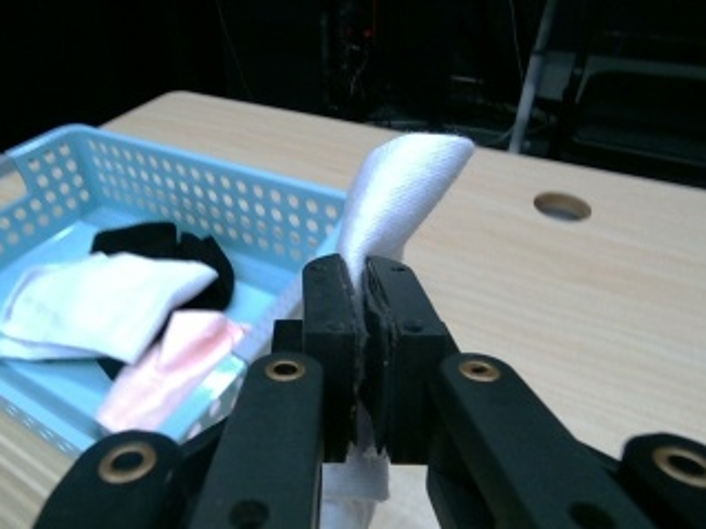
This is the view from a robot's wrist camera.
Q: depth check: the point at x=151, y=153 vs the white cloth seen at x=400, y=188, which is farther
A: The point at x=151, y=153.
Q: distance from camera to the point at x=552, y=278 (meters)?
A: Approximately 0.384 meters.
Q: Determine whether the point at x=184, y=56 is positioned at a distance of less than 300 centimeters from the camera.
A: Yes.
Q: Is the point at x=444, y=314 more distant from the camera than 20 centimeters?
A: Yes.
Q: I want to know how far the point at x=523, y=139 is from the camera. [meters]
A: Approximately 1.684 meters.
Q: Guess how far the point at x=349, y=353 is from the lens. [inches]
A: Approximately 3.1 inches.
